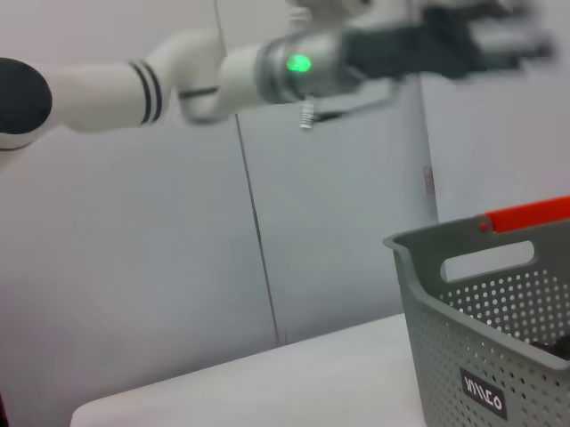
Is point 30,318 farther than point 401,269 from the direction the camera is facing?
Yes

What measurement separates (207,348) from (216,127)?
34.7 cm

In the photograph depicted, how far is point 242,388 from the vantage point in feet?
2.357

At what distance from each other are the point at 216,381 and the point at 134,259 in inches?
8.62

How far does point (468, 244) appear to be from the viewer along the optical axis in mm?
576

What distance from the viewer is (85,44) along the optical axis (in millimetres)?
759

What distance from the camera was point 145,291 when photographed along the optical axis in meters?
0.822

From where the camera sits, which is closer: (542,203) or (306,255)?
(542,203)

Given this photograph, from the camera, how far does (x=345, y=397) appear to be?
0.642 meters

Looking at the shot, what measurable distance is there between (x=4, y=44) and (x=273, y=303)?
1.770ft

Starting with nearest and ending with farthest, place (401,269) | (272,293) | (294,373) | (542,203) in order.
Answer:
(401,269), (542,203), (294,373), (272,293)

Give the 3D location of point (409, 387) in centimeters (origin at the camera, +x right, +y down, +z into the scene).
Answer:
(13.9, 20.2, 63.8)

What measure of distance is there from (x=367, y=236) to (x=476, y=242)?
0.324 m

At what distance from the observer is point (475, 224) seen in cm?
57.8

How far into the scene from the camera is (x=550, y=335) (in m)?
0.598

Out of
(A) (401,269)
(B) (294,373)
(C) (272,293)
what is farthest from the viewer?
(C) (272,293)

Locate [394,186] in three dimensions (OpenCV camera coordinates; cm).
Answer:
(17.2, -4.9, 89.1)

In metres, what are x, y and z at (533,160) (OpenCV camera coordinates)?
(0.297, -0.068, 0.666)

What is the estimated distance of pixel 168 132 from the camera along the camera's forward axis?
799mm

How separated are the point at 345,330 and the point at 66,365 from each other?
42.5cm

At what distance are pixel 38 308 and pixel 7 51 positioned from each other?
1.191ft

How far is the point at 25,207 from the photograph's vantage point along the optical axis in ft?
2.525

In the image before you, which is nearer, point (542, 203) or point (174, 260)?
point (542, 203)
